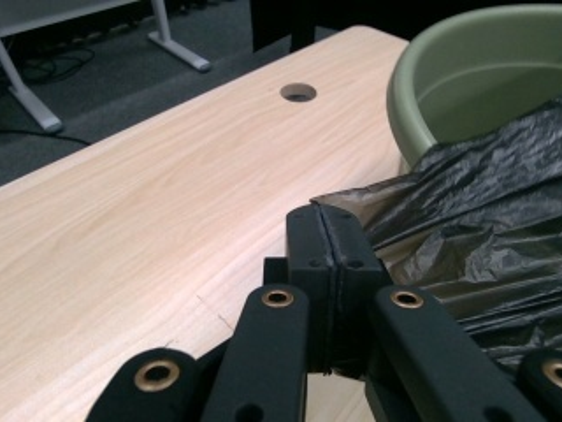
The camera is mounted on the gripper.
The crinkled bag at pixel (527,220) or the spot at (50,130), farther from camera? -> The spot at (50,130) is deeper.
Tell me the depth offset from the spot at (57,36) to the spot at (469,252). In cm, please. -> Roughly -194.5 cm.
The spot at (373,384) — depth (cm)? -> Somewhere near 7.5 cm.
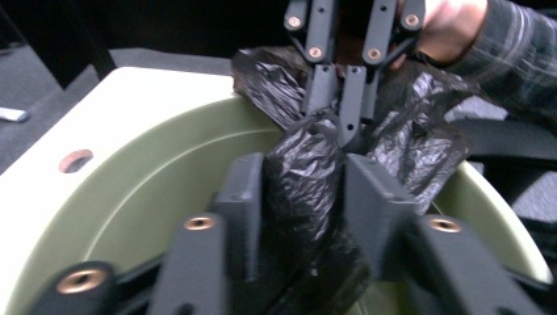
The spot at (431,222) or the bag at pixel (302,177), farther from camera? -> The bag at pixel (302,177) is deeper.
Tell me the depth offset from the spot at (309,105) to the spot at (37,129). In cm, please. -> Roughly 127.9 cm.
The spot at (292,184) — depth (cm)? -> Somewhere near 10.7 cm.
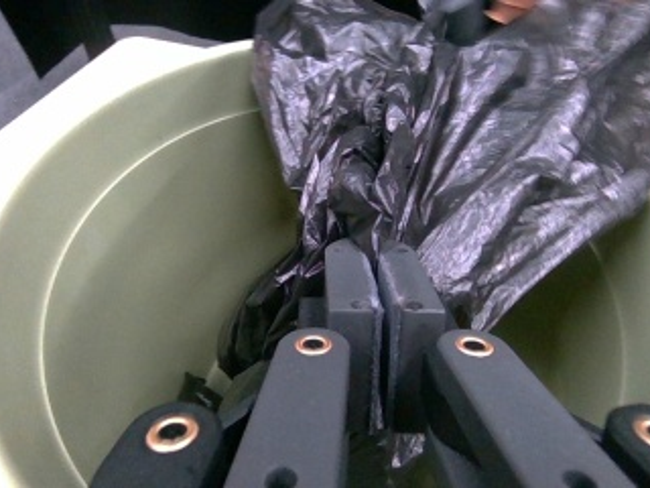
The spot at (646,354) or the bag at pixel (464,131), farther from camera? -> The bag at pixel (464,131) is deeper.
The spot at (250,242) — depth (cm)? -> Somewhere near 25.1 cm.
